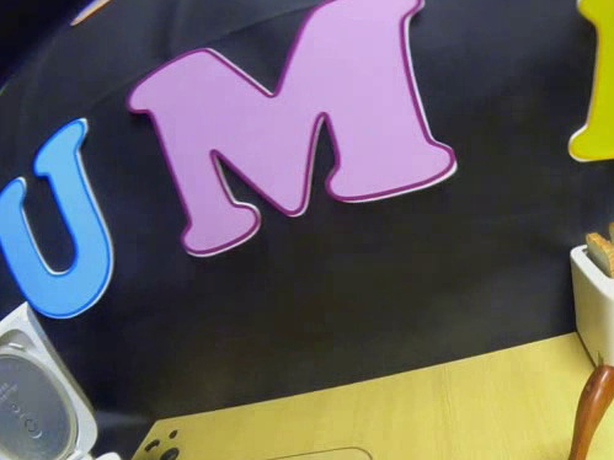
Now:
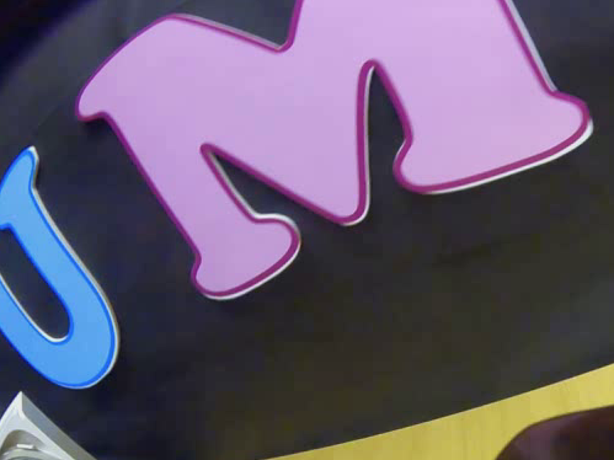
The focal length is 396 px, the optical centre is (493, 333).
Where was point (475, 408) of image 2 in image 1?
[370, 380]
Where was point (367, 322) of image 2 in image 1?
[293, 292]
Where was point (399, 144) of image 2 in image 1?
[331, 168]
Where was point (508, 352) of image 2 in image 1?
[396, 331]
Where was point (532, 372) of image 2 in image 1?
[415, 351]
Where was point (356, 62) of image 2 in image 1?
[314, 111]
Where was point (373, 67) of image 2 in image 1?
[323, 116]
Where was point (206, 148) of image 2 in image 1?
[213, 152]
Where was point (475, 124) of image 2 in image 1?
[382, 160]
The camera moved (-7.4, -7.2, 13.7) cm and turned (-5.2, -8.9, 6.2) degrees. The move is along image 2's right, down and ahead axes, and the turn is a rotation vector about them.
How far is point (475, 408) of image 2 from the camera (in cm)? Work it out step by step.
In image 1: (370, 380)
Lens distortion: too large to triangulate
Depth by eye ≈ 53.8 cm
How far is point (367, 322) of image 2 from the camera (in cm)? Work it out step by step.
In image 1: (293, 292)
Lens distortion: too large to triangulate
Depth by eye ≈ 38.7 cm
